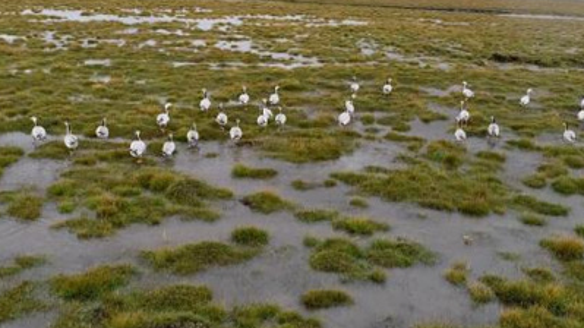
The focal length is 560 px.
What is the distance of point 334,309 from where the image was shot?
433 inches

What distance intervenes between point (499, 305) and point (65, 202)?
11356mm

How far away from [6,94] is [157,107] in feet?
26.8

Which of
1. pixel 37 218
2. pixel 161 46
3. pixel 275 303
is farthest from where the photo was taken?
pixel 161 46

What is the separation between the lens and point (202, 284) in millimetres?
11777

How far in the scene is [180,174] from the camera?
1790 centimetres

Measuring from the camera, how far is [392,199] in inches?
652

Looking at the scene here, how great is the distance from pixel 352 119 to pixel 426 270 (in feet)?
45.8

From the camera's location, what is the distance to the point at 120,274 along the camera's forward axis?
1201cm

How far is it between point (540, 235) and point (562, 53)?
138ft

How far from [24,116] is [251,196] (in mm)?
12998

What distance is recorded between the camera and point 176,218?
1503 cm

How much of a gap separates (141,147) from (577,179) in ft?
48.1

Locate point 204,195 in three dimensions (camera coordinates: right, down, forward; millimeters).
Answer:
(-2532, 916, 16480)

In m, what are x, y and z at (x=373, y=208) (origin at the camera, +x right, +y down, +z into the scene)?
(2.36, 1.28, 15.94)

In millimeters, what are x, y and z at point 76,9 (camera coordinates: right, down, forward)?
(-30307, -21846, 81388)

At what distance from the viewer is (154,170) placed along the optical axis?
18085 millimetres

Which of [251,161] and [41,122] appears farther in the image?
[41,122]

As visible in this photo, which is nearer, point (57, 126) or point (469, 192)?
point (469, 192)

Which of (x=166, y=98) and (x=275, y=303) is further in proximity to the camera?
(x=166, y=98)

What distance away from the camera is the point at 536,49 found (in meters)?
52.9

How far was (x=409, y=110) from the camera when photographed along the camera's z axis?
89.5ft

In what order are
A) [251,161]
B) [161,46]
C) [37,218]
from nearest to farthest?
1. [37,218]
2. [251,161]
3. [161,46]
